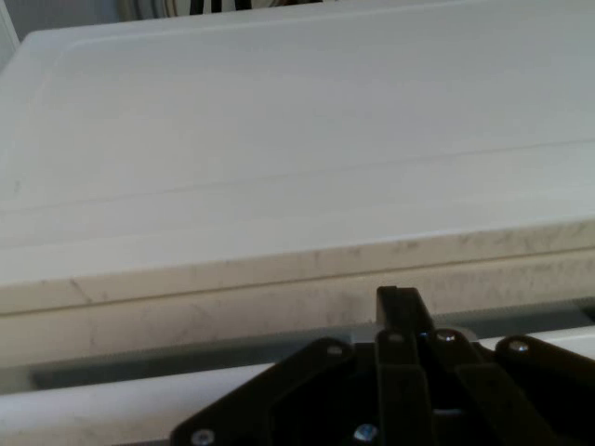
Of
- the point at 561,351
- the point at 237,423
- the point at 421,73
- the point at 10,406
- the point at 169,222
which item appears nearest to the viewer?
the point at 237,423

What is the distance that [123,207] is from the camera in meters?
0.260

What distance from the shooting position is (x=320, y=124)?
31.0 cm

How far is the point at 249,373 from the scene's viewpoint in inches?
8.11

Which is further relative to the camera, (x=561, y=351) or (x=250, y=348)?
(x=250, y=348)

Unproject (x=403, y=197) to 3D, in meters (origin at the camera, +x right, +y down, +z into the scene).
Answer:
(0.047, -0.011, 0.251)

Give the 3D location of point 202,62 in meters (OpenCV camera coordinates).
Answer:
(-0.067, -0.112, 0.395)

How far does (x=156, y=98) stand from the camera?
1.157 ft

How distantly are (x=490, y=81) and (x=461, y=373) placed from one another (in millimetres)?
261

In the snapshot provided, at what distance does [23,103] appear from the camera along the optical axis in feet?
1.179

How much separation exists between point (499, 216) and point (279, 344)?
11.1 centimetres

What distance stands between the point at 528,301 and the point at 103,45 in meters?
0.355

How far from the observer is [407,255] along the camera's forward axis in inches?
9.22

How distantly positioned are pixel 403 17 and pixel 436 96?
0.460ft

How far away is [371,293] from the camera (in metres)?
0.245

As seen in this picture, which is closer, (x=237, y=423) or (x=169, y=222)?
(x=237, y=423)

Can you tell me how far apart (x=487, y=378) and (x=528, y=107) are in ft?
0.763

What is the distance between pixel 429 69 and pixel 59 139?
0.743 feet

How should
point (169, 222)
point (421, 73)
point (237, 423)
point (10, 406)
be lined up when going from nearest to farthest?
point (237, 423) < point (10, 406) < point (169, 222) < point (421, 73)

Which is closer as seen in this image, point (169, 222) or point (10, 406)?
point (10, 406)

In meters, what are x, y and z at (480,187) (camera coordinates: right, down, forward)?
(0.082, -0.016, 0.253)

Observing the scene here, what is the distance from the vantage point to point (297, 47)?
0.404 meters

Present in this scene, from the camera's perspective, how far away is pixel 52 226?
252mm
